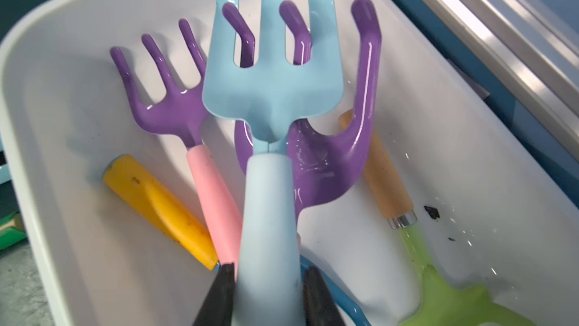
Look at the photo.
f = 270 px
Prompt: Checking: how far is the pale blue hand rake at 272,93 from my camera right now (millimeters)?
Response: The pale blue hand rake at 272,93 appears at a camera distance of 129 millimeters.

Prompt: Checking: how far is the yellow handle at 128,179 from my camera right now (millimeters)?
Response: The yellow handle at 128,179 appears at a camera distance of 184 millimeters.

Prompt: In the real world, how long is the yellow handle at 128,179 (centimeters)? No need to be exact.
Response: The actual length of the yellow handle at 128,179 is close to 9 centimeters.

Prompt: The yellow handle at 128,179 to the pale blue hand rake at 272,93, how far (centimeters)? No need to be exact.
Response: From the yellow handle at 128,179 to the pale blue hand rake at 272,93 it is 12 centimeters.

